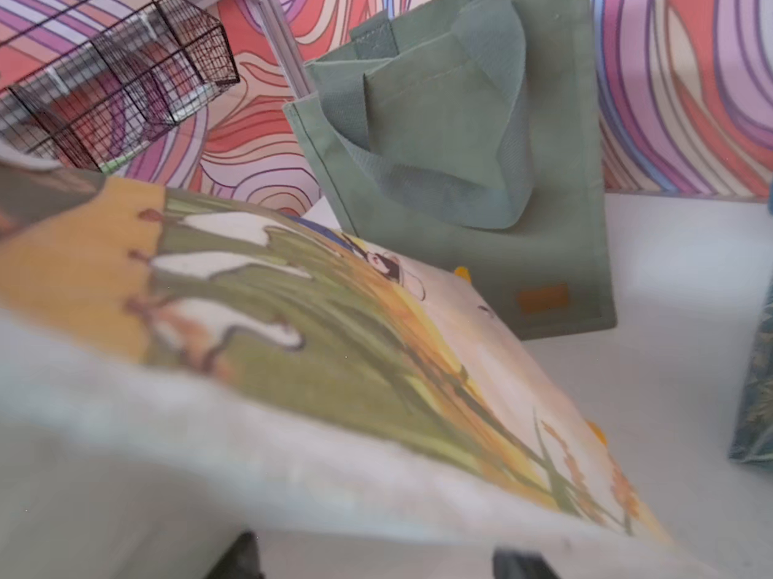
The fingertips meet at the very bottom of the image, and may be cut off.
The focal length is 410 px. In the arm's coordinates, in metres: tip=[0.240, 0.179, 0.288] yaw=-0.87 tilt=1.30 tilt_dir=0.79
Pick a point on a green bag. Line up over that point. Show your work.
Green bag: at (446, 129)
Where the gripper would land: (386, 555)
Error right in the picture ≈ 0.040 m
Error up in the picture ≈ 0.325 m
Picture right, in the arm's axes = (cos(yaw), sin(yaw)) = (cos(-0.87), sin(-0.87)) = (0.645, -0.764)
Picture up, in the arm's axes = (-sin(yaw), cos(yaw)) = (0.764, 0.645)
Move = error right × picture right + error up × picture up = 0.040 × (0.645, -0.764) + 0.325 × (0.764, 0.645) = (0.274, 0.179) m
Goal = tip + move = (0.240, 0.179) + (0.274, 0.179) = (0.514, 0.358) m
Length of the move = √(0.274² + 0.179²) = 0.327 m
Lined up already (within 0.02 m)? 0.327 ≥ 0.02, so no
